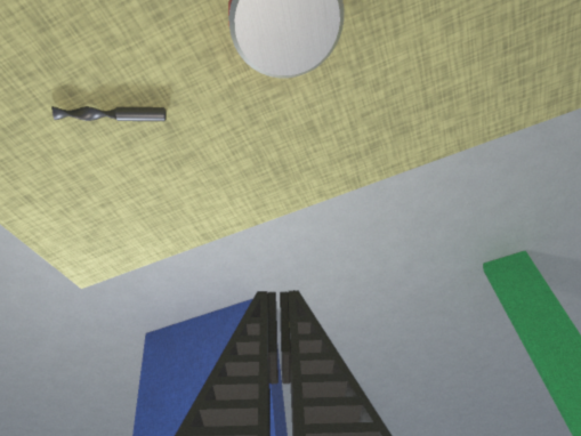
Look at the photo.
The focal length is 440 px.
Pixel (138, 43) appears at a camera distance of 36 cm.
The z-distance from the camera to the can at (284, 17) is 33 cm.
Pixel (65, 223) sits 48 cm from the camera.
